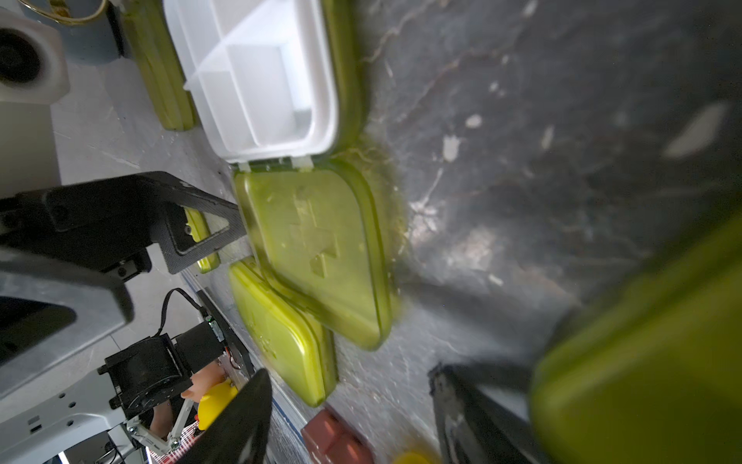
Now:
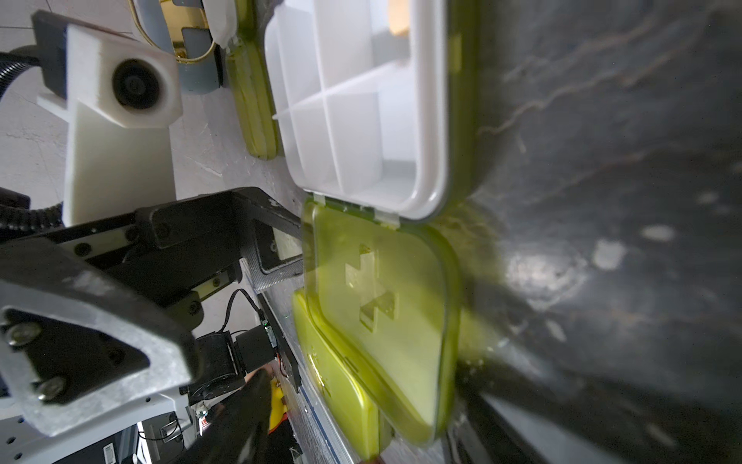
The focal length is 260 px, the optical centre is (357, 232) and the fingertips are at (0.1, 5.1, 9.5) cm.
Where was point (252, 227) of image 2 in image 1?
[163, 210]
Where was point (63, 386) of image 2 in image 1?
out of view
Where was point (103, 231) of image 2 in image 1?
out of view
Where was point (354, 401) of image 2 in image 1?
[296, 353]
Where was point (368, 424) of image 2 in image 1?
[313, 368]
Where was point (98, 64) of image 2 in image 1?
out of view
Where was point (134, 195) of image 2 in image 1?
[13, 178]
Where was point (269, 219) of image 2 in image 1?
[183, 200]
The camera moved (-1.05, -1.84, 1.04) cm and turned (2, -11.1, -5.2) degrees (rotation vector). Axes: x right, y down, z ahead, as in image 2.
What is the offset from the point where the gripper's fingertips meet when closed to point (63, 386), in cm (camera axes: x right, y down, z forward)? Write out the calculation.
In image 1: out of view, so can't triangulate
Estimated depth ≈ 9.7 cm
Right of the camera ≈ -11.0 cm
Down from the camera ≈ 5.4 cm
From the fingertips = (right, down, depth) - fingertips = (-11.0, 5.4, 9.7) - (0.1, 5.1, 9.5) = (-11.1, 0.3, 0.2) cm
Between the fingers? no
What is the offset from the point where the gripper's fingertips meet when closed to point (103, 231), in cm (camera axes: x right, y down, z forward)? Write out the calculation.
In image 1: out of view, so can't triangulate
Estimated depth ≈ 12.7 cm
Right of the camera = (x - centre x) × depth / focal length = (103 - 357) × 12.7 / 260 = -12.4 cm
Down from the camera = (y - centre y) × depth / focal length = (231 - 232) × 12.7 / 260 = 0.0 cm
From the fingertips = (right, down, depth) - fingertips = (-12.4, 0.0, 12.7) - (0.1, 5.1, 9.5) = (-12.5, -5.1, 3.2) cm
Between the fingers? no
